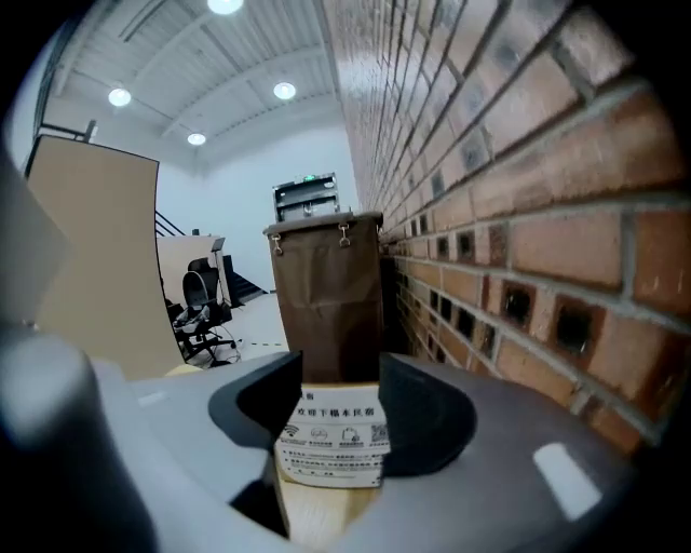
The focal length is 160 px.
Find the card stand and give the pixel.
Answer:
(333, 443)

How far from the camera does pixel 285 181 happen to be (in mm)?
4336

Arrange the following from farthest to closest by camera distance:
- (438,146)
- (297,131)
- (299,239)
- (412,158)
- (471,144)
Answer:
(297,131), (299,239), (412,158), (438,146), (471,144)

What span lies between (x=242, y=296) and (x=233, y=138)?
554.8 cm

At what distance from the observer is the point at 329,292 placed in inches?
20.40

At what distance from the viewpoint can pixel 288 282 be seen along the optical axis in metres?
0.542

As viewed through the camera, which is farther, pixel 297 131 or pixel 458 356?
pixel 297 131

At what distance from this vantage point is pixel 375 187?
102.9 cm

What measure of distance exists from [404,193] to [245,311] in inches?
146.57

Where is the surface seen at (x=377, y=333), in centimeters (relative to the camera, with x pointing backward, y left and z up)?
(-54.0, -11.9, -20.7)

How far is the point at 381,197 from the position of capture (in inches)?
34.32

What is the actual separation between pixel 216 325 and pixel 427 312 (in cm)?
196.3

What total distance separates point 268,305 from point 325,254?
359.6cm

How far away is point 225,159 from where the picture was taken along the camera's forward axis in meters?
4.297

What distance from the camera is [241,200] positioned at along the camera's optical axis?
4506mm

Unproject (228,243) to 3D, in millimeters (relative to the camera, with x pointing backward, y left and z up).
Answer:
(-4710, 3800, 1000)

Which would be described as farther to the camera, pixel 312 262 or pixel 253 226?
pixel 253 226

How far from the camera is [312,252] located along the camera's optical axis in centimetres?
50.8
